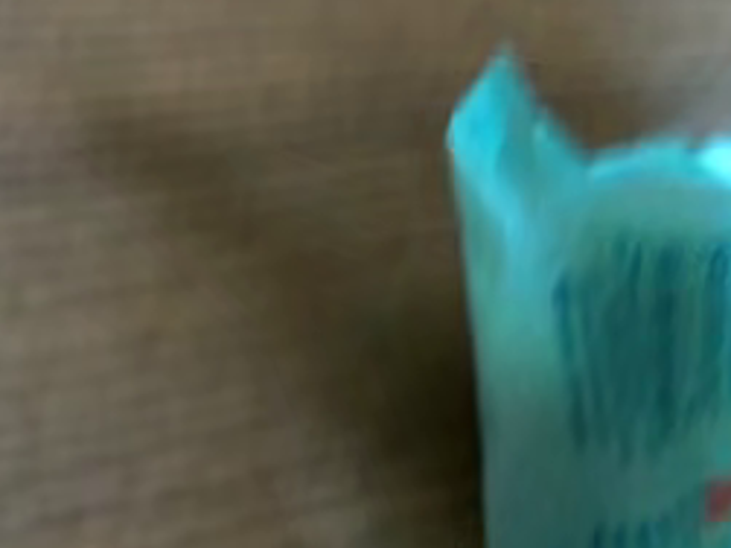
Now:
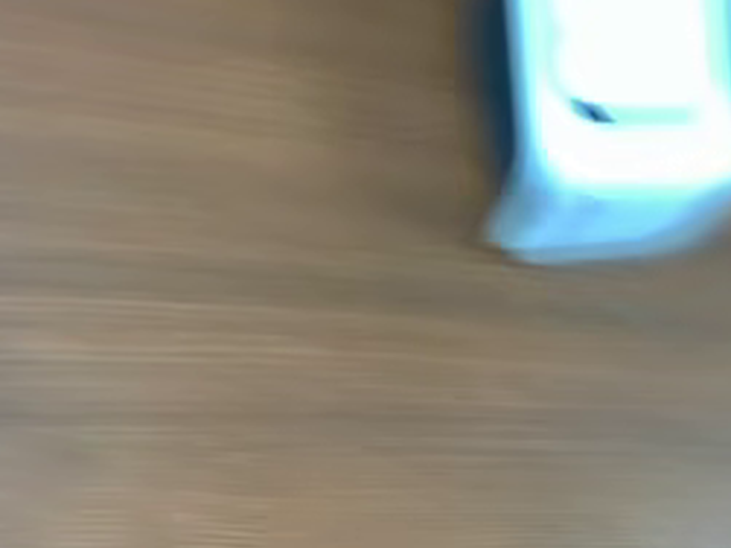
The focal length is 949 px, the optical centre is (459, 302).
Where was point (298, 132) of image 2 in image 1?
out of view
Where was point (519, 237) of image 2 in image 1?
out of view
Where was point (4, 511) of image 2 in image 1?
out of view
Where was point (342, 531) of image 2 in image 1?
out of view
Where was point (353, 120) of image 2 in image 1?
out of view
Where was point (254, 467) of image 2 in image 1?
out of view
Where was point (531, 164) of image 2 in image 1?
out of view
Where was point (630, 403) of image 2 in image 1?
out of view
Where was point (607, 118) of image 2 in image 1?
out of view
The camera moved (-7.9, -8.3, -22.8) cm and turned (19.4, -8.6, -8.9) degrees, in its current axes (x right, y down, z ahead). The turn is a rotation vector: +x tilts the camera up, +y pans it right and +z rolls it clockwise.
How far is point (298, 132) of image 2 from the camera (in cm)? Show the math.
In image 1: out of view, so can't triangulate
Depth by eye ≈ 34.5 cm
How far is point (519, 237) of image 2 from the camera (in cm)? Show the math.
In image 1: out of view, so can't triangulate
Depth by eye ≈ 35.2 cm
